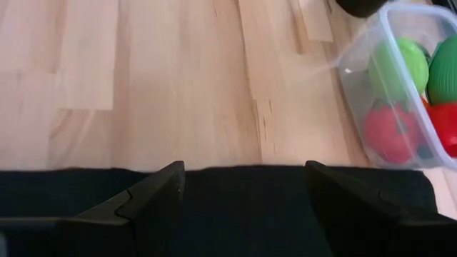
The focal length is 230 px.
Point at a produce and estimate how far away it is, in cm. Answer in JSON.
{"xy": [393, 136], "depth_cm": 22.7}
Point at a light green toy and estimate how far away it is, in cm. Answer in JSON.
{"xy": [388, 85], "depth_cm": 22.1}
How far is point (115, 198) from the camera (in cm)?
6.7
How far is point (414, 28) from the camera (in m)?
0.26
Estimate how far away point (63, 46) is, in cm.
21.3
